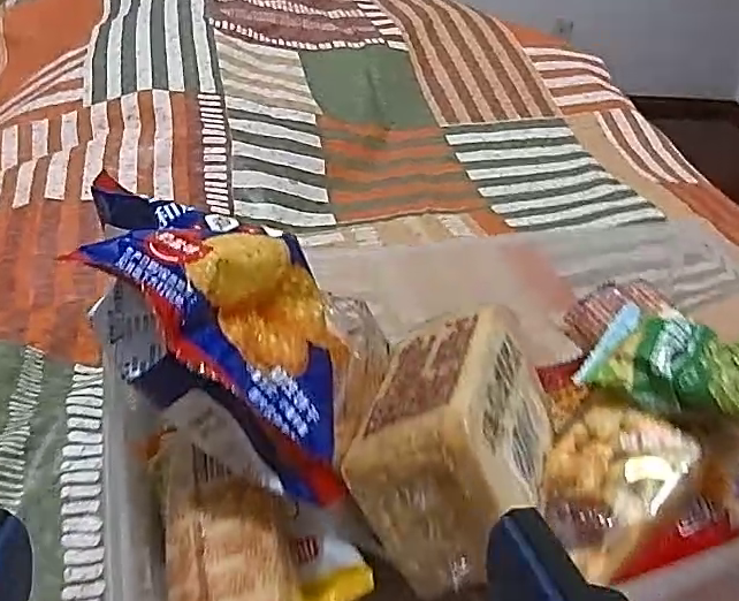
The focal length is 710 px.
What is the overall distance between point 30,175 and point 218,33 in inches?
8.83

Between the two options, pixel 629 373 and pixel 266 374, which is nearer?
pixel 266 374

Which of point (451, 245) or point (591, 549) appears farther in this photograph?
point (451, 245)

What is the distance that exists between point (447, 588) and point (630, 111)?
0.571 meters

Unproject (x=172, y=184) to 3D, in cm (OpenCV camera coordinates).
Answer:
(-13.0, -7.8, 45.6)

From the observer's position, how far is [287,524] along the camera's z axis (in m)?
0.191

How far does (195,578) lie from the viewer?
0.574 feet

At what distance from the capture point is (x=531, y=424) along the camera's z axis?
0.217 m

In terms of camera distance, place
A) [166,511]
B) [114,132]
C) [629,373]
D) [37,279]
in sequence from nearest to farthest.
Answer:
1. [166,511]
2. [629,373]
3. [37,279]
4. [114,132]

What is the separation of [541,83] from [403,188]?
22.4 centimetres

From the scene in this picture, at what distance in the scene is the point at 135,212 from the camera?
0.196 m

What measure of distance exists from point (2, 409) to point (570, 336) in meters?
0.232

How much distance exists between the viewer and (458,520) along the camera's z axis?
7.03 inches

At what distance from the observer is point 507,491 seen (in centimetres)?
18.1

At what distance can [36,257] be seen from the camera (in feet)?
1.250

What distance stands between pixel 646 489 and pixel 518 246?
0.110 metres

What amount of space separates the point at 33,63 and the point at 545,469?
0.567 metres

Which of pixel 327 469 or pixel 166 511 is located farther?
pixel 166 511

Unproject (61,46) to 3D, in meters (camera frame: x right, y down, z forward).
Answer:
(-0.268, -0.232, 0.563)

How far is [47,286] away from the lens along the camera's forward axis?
1.212 ft

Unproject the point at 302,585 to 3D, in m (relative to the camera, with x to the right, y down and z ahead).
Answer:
(-0.018, 0.081, 0.190)

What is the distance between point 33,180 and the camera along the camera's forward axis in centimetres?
42.9

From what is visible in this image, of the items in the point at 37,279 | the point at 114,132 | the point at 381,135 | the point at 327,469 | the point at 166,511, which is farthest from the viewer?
the point at 381,135
